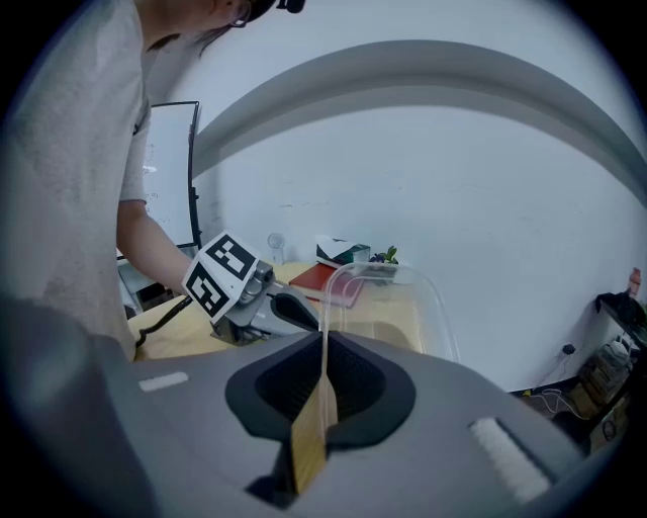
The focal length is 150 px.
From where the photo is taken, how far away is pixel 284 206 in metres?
0.622

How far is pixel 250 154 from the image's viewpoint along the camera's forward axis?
634 mm

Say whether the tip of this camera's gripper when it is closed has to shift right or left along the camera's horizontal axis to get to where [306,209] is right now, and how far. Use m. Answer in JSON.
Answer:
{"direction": "left", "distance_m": 0.065}

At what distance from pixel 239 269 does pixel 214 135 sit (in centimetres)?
100.9

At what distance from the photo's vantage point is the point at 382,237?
0.488 metres

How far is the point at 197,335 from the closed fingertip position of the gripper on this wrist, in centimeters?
26.5

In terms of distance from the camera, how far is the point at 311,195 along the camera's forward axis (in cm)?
55.9

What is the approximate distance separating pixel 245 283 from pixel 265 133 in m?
0.760

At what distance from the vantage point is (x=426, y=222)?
420 mm

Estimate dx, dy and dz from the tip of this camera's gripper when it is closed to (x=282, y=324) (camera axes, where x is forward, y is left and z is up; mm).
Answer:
(63, 44, -27)

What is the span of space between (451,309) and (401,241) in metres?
0.310

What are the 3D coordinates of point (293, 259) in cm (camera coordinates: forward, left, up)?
(66.3, 13.8, -1.2)

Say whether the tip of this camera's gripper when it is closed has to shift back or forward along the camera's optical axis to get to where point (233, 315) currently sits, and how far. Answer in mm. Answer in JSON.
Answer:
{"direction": "forward", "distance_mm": 38}

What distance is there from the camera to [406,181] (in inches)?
16.34

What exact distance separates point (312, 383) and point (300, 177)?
625 mm

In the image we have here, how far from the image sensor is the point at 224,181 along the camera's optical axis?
2.485ft

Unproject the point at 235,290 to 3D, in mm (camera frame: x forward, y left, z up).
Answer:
(136, 89, -34)

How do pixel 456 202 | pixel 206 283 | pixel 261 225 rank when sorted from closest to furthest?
pixel 206 283
pixel 456 202
pixel 261 225

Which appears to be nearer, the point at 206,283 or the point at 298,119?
the point at 206,283

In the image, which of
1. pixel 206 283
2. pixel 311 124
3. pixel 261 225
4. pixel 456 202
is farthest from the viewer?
pixel 261 225

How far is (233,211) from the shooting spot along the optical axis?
776 mm

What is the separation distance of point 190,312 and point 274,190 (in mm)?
554

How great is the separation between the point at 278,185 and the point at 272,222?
164 mm

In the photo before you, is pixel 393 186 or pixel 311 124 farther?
pixel 311 124

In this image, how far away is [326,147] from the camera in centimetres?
48.8

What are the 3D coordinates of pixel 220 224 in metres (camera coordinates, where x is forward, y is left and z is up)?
(0.855, 0.666, 0.209)

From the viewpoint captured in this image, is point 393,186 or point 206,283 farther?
point 393,186
